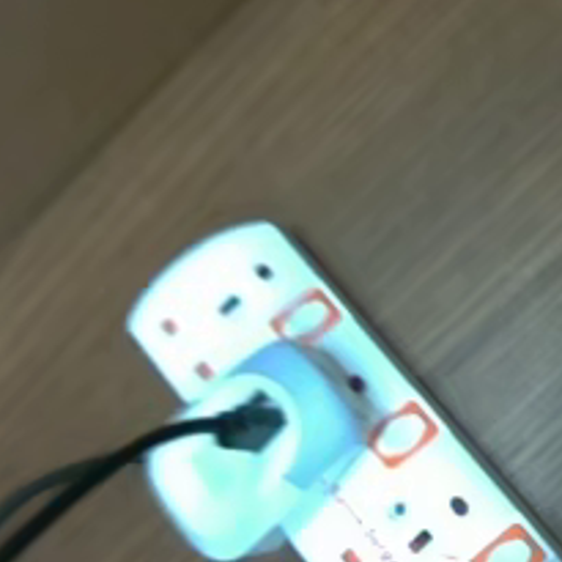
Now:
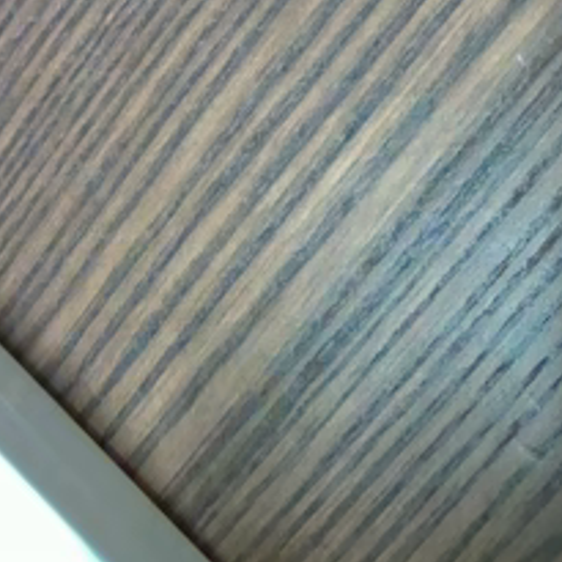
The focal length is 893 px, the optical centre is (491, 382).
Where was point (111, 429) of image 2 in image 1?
[401, 351]
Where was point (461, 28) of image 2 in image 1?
[555, 221]
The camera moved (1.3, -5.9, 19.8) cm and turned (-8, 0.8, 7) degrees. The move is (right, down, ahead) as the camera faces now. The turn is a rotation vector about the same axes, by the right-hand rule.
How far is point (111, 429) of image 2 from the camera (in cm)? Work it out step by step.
Same point in image 1: (401, 351)
Lens distortion: small
Corrected for the turn = (401, 351) rotated by (8, -0.8, -7) degrees = (376, 237)
Shift in x = 376 - 111 = 265 px
Pixels from centre = 376 - 491 = -115 px
Depth = (focal length × move right - pixels from centre × move ahead) / shift = (893 × 1.3 - (-115) × 19.8) / 265 = (1160.9 - (-2277)) / 265 = 3437.9 / 265 = 13.0 cm
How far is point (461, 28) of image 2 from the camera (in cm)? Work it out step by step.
Same point in image 1: (555, 221)
Lens distortion: small
Corrected for the turn = (555, 221) rotated by (8, -0.8, -7) degrees = (516, 82)
Shift in x = 516 - 461 = 55 px
Pixels from centre = 516 - 491 = 25 px
Depth = (focal length × move right - pixels from centre × move ahead) / shift = (893 × 1.3 - 25 × 19.8) / 55 = (1160.9 - 495) / 55 = 665.9 / 55 = 12.1 cm
